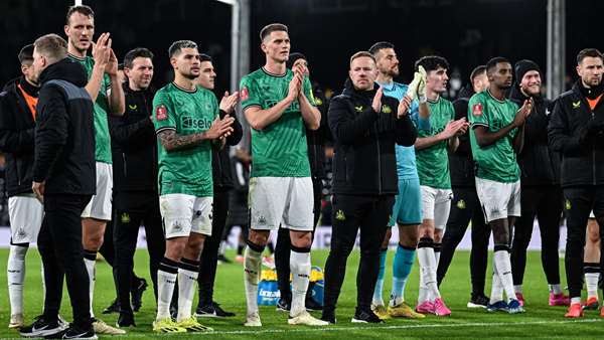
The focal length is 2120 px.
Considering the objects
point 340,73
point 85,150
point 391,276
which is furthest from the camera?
point 340,73

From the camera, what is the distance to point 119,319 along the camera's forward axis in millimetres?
16109

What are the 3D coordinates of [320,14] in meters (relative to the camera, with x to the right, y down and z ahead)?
(0.46, -3.88, 52.81)

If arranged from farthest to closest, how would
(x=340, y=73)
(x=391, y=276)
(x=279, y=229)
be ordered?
(x=340, y=73) → (x=391, y=276) → (x=279, y=229)

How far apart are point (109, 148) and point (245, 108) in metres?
1.09

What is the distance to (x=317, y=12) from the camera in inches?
2082

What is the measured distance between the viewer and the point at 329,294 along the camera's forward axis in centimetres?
1623

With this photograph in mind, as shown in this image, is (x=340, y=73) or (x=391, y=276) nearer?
(x=391, y=276)

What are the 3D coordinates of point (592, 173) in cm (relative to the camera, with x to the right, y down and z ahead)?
(247, 3, 1803)

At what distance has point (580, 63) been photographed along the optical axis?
18437mm

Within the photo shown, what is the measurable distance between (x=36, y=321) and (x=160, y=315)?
35.8 inches

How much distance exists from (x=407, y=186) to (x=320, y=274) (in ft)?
8.07

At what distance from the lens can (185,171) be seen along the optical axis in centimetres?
1529

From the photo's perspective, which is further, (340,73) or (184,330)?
(340,73)

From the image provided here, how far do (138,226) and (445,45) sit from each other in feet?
115

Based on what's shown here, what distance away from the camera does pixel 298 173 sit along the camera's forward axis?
16.0 metres

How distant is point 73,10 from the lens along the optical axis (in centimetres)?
1534

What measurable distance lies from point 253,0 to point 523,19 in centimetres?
711

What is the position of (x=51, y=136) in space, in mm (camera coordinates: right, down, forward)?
(-1571, -212, 13312)

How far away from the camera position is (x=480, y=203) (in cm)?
1987

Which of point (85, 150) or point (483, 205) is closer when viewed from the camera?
point (85, 150)

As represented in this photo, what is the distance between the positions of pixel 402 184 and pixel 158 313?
3127 mm

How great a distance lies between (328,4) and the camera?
52.9 metres
